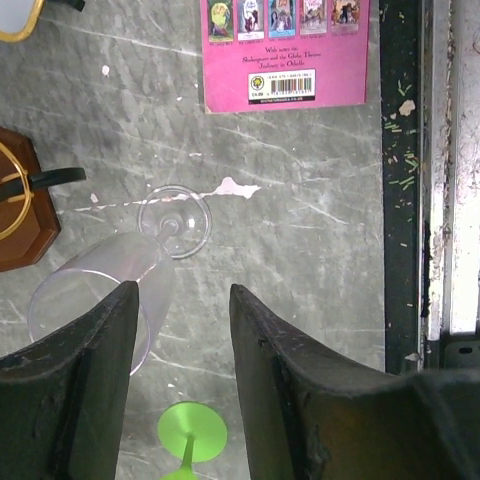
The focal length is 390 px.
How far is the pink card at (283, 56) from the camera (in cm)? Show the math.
True span ≈ 12.8 cm
Edge pixels: (203, 56), (367, 56)
Span in pixels = 367 - 203 = 164 px
Distance from the camera = focal length · true span / span in pixels = 390 · 12.8 / 164 = 30.4 cm
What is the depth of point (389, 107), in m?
0.33
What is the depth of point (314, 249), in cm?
35.0
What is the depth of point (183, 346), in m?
0.39
